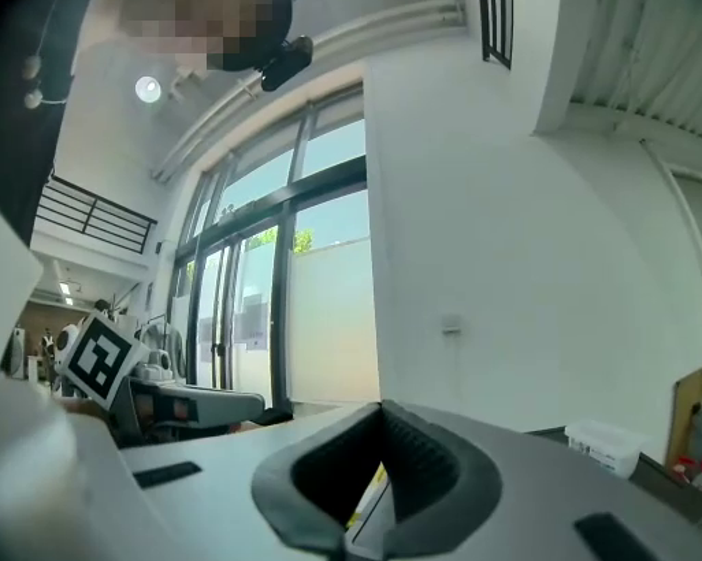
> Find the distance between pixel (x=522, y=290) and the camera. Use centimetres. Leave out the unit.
73.8
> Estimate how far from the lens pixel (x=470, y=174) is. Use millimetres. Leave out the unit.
985
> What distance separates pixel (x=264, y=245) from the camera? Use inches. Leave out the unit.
78.5
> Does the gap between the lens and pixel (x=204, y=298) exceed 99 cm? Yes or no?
yes
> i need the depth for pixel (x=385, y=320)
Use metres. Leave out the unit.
0.989
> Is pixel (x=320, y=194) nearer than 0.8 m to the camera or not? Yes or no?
no
